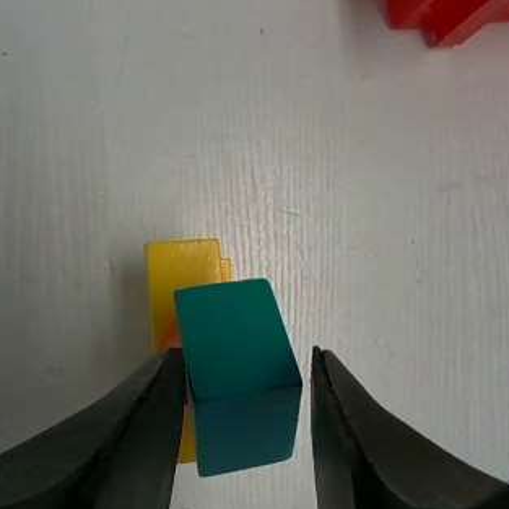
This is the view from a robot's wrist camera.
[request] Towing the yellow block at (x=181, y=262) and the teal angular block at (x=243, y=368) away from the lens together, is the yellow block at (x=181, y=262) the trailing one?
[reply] no
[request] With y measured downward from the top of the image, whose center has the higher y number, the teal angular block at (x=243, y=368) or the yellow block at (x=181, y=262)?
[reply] the teal angular block
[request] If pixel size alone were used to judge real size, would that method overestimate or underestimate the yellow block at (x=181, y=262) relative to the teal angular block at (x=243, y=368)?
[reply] underestimate
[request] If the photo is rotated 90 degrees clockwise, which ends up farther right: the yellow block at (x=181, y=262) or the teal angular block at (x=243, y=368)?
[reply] the yellow block
